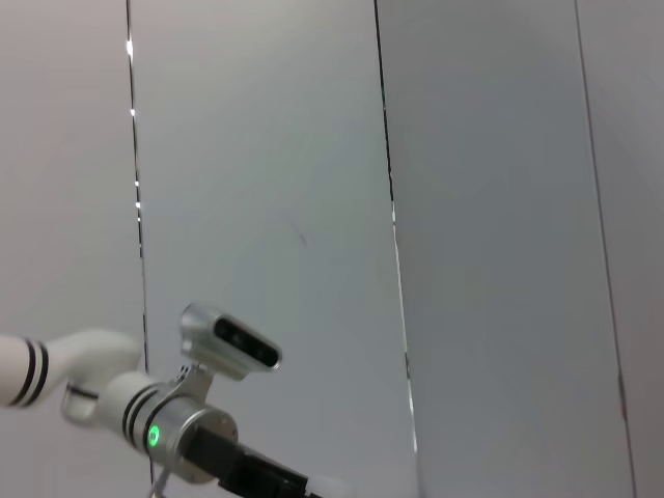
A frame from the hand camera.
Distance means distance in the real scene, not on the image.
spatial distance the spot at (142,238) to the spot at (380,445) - 19 inches.
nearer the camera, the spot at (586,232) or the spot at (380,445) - The spot at (586,232).
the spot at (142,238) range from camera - 34 inches.
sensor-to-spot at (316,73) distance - 38 inches.
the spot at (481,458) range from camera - 34 inches.
